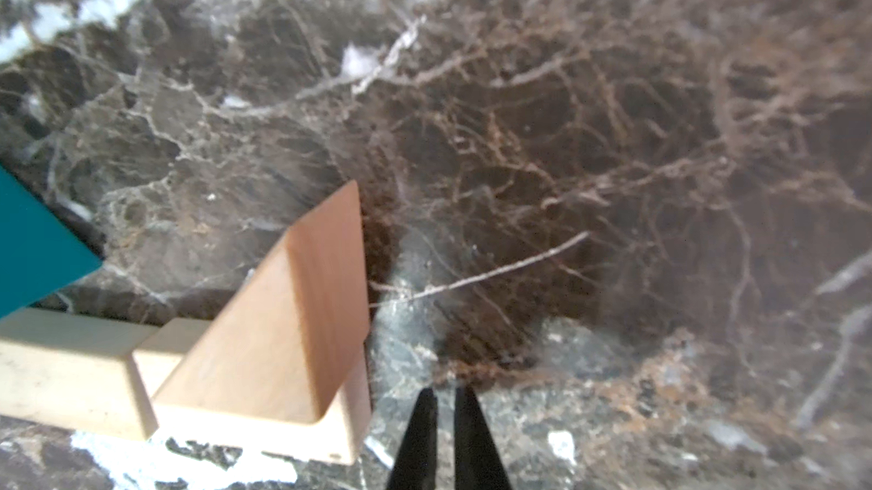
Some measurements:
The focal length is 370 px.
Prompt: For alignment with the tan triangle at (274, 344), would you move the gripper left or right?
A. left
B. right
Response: A. left

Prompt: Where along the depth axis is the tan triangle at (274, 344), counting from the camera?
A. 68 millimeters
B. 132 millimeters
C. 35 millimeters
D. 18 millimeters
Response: A. 68 millimeters

